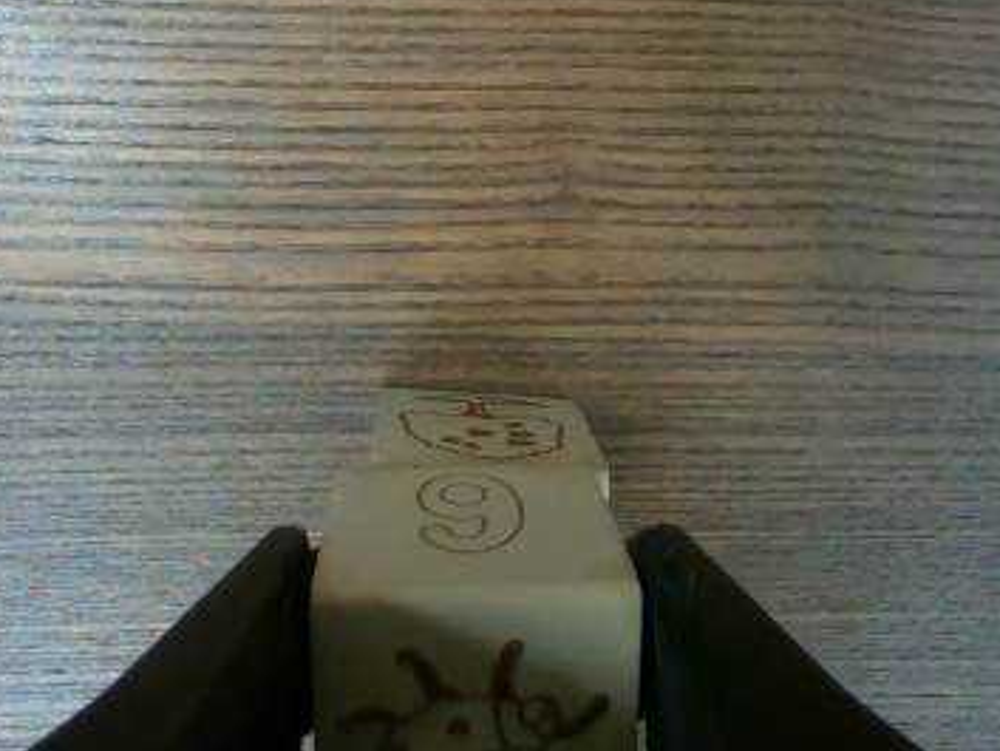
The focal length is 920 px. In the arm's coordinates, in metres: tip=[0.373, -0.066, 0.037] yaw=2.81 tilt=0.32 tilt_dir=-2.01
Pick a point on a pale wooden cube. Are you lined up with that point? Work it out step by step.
Pale wooden cube: at (471, 585)
Spot straight below the gripper: (474, 575)
Gap right in the image ≈ -0.001 m
Gap up in the image ≈ 0.005 m
Image right, in the arm's axes = (cos(yaw), sin(yaw)) = (cos(2.81), sin(2.81)) = (-0.946, 0.326)
Image up, in the arm's axes = (-sin(yaw), cos(yaw)) = (-0.326, -0.946)
Move = gap right × image right + gap up × image up = -0.001 × (-0.946, 0.326) + 0.005 × (-0.326, -0.946) = (-0.001, -0.005) m
Target = tip + move = (0.373, -0.066) + (-0.001, -0.005) = (0.372, -0.071) m
Length of the move = √((-0.001)² + (-0.005)²) = 0.005 m
Lined up (within 0.02 m)? 0.005 < 0.02, so yes
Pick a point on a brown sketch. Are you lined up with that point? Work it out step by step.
Brown sketch: at (497, 712)
Spot straight below the gripper: (474, 575)
Gap right in the image ≈ 0.001 m
Gap up in the image ≈ -0.007 m
Image right, in the arm's axes = (cos(yaw), sin(yaw)) = (cos(2.81), sin(2.81)) = (-0.946, 0.326)
Image up, in the arm's axes = (-sin(yaw), cos(yaw)) = (-0.326, -0.946)
Move = gap right × image right + gap up × image up = 0.001 × (-0.946, 0.326) + (-0.007) × (-0.326, -0.946) = (0.001, 0.007) m
Target = tip + move = (0.373, -0.066) + (0.001, 0.007) = (0.374, -0.059) m
Length of the move = √(0.001² + 0.007²) = 0.007 m
Lined up (within 0.02 m)? 0.007 < 0.02, so yes
